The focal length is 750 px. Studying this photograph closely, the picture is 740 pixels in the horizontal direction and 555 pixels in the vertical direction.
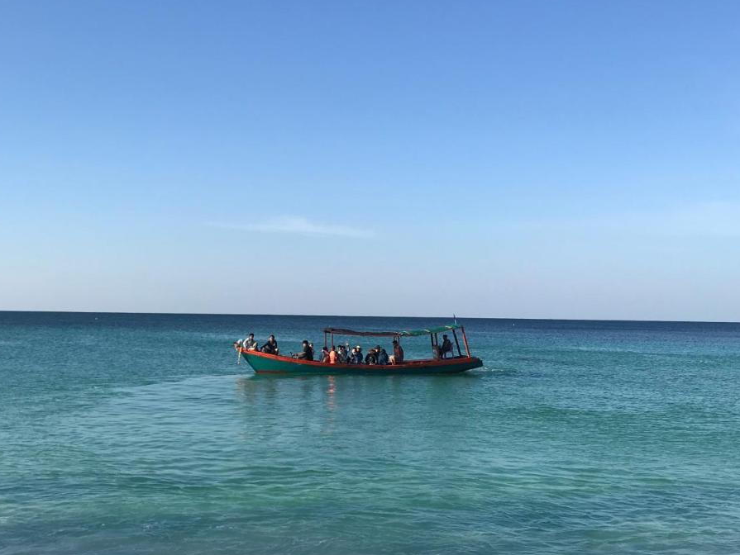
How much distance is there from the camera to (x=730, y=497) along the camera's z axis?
1424 centimetres

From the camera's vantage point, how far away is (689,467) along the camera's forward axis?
55.8ft

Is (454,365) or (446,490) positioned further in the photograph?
(454,365)

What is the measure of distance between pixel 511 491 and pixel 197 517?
605 centimetres

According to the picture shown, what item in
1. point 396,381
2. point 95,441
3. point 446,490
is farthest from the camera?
point 396,381

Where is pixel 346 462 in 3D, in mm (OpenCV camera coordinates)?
(-553, 4269, 17010)

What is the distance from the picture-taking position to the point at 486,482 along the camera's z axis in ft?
49.5

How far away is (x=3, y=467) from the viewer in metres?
15.7

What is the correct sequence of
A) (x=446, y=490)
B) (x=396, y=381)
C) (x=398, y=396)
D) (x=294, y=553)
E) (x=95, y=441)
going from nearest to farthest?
(x=294, y=553) < (x=446, y=490) < (x=95, y=441) < (x=398, y=396) < (x=396, y=381)

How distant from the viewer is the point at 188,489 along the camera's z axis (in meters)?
13.9

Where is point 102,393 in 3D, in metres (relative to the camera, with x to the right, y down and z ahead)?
(-10.65, 4.64, 29.43)

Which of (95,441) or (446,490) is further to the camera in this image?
(95,441)

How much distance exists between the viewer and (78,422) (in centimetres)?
2207

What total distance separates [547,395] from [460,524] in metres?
21.5

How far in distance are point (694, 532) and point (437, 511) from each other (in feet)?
13.6

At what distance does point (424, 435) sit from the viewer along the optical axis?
21261mm

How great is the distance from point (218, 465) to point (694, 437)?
45.3 feet

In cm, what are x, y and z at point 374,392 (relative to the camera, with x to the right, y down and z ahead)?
(18, 498, 3189)

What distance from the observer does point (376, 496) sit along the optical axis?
13.7 m

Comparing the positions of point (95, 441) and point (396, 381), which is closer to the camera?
point (95, 441)

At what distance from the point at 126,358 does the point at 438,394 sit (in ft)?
91.1

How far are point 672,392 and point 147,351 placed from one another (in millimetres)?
40942

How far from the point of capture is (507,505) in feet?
43.5
